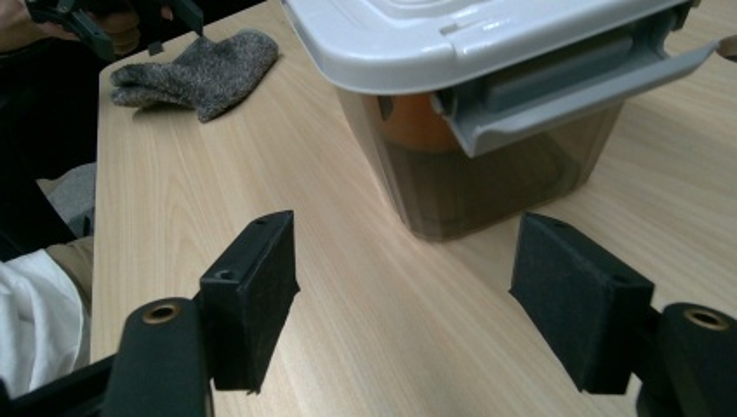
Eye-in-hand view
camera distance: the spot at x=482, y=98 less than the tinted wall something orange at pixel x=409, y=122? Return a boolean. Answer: True
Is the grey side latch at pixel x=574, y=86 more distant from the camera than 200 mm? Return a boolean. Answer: False
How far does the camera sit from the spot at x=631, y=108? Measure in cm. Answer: ~27.5 cm.
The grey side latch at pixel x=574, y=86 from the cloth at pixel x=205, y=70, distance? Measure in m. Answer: ~0.395 m.
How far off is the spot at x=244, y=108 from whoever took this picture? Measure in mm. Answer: ~391 mm.
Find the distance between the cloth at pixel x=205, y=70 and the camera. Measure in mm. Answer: ~417 mm.
